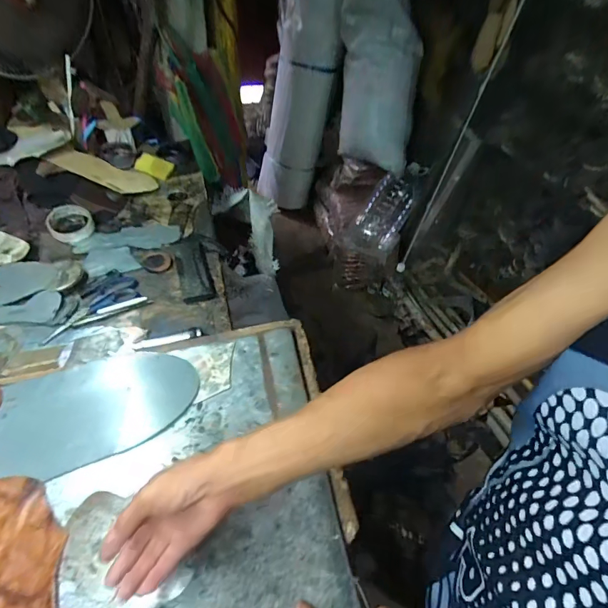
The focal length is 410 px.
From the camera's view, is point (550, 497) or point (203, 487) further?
point (203, 487)

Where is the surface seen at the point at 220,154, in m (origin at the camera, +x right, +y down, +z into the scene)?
(-0.224, -0.403, 1.098)

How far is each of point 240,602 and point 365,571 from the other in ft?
3.093

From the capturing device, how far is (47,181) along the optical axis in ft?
2.972

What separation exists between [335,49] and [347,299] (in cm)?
107.0

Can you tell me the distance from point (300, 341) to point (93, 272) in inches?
17.05

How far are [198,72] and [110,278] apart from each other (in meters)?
0.571

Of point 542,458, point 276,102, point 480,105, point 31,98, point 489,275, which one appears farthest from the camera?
point 276,102

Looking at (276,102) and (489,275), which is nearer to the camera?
(489,275)

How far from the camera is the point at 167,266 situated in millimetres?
768

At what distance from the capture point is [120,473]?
1.666ft

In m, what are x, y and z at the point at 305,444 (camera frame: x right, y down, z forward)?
(0.002, 0.133, 0.384)

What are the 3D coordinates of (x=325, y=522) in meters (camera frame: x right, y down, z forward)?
(0.025, 0.252, 0.469)

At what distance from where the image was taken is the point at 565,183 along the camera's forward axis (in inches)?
49.09

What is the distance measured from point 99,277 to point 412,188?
1438mm

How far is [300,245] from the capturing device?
80.24 inches

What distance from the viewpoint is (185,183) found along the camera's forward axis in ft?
3.250

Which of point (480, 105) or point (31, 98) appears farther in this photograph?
point (480, 105)

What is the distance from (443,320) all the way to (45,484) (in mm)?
1538

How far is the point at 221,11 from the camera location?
3.396 feet

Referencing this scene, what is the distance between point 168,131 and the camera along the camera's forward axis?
112.0 cm

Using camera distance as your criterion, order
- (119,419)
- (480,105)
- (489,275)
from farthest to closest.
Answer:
(489,275) → (480,105) → (119,419)

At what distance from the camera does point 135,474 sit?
507 mm
